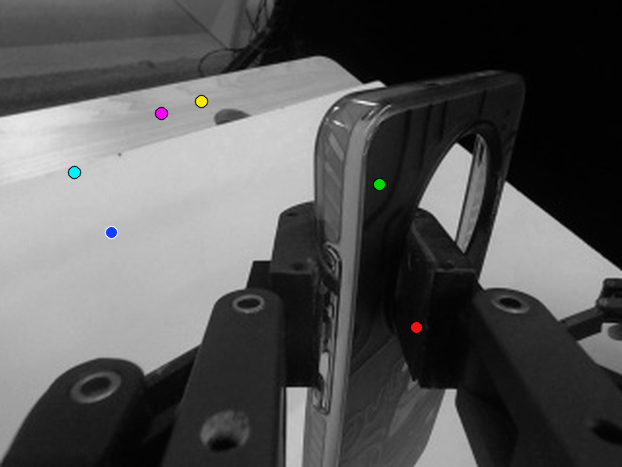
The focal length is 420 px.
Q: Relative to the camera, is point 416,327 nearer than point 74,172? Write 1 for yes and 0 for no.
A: 1
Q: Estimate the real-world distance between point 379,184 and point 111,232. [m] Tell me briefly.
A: As the crow flies, point 379,184 to point 111,232 is 0.286m.
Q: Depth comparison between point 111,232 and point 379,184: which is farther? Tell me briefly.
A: Comparing point 111,232 with point 379,184, the object at greater depth is point 111,232.
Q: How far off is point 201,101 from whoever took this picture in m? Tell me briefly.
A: Point 201,101 has a depth from the camera of 0.487m.
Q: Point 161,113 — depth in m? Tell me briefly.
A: The estimated depth of point 161,113 from the camera is 0.452m.
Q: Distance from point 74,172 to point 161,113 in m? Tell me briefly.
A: Measured in 3D, the distance from point 161,113 to point 74,172 is 0.141m.
